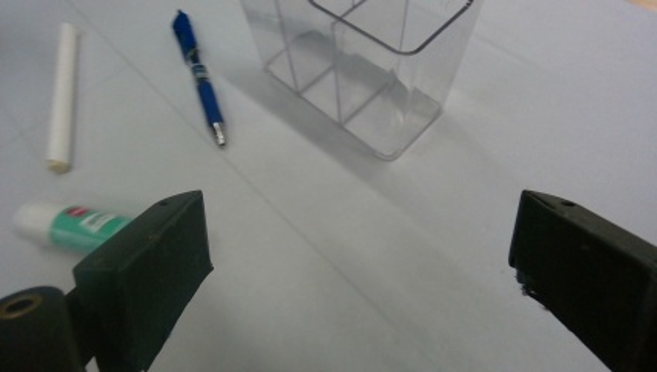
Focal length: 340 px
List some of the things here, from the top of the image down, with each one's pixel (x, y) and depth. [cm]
1. blue pen: [182, 27]; 27.0 cm
2. clear plastic container: [385, 70]; 14.8 cm
3. white chalk stick: [58, 154]; 22.3 cm
4. green glue stick: [78, 228]; 17.9 cm

